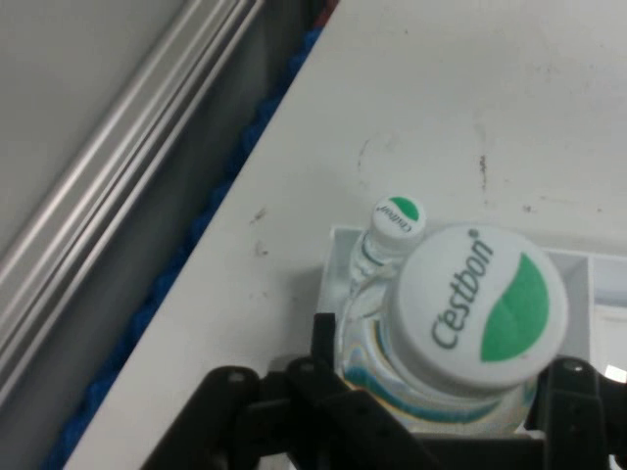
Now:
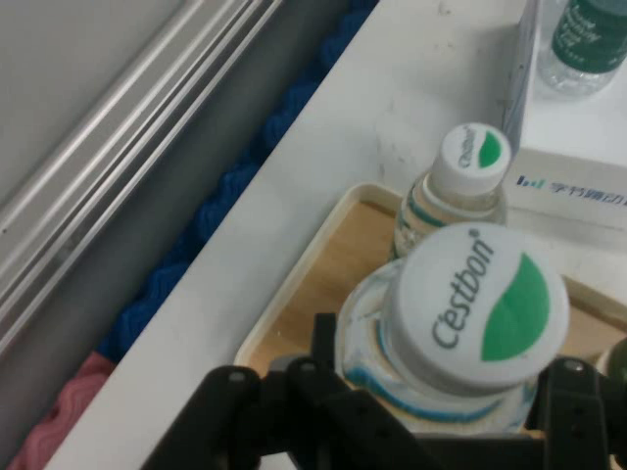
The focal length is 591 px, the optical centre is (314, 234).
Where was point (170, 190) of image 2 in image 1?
[22, 426]
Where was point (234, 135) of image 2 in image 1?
[97, 341]
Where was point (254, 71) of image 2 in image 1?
[110, 278]
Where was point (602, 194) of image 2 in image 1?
out of view
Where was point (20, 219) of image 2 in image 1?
out of view
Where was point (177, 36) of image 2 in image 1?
[3, 285]
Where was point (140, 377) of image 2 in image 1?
out of view
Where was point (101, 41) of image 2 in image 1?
out of view
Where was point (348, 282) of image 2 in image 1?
out of view
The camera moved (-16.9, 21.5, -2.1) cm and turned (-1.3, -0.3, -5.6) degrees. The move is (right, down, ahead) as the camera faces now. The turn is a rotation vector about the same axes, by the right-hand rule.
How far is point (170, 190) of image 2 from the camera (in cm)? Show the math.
In image 1: (22, 426)
Lens distortion: small
With the camera's turn undone = (22, 426) rotated by (1.3, 0.3, 5.6) degrees = (11, 382)
Shift in y = 382 - 190 = 192 px
Pixels from centre = 382 - 234 = 148 px
Depth = (focal length * move down - pixels from centre * move ahead) / shift = (591 * 21.5 - 148 * (-2.1)) / 192 = (12706.5 - (-310.8)) / 192 = 13017.3 / 192 = 67.8 cm
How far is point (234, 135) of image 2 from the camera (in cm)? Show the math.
In image 1: (97, 341)
Lens distortion: small
With the camera's turn undone = (97, 341) rotated by (1.3, 0.3, 5.6) degrees = (93, 306)
Shift in y = 306 - 135 = 171 px
Pixels from centre = 306 - 234 = 72 px
Depth = (focal length * move down - pixels from centre * move ahead) / shift = (591 * 21.5 - 72 * (-2.1)) / 171 = (12706.5 - (-151.2)) / 171 = 12857.7 / 171 = 75.2 cm
